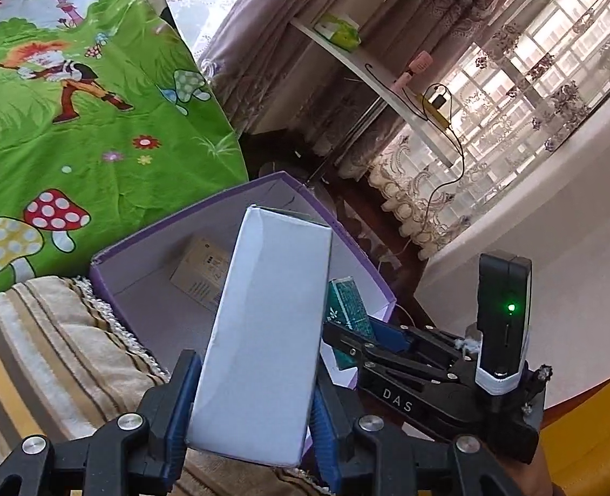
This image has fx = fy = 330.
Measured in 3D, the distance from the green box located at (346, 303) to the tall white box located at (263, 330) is 16.5 cm.
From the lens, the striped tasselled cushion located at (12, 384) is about 9.9 cm away.
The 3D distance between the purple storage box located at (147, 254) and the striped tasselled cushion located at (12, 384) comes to 22.3 cm.
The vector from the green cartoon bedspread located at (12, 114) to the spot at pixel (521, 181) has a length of 186.9 cm.
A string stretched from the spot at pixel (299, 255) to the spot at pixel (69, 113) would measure 36.7 cm.
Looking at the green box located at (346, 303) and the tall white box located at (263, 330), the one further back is the green box.
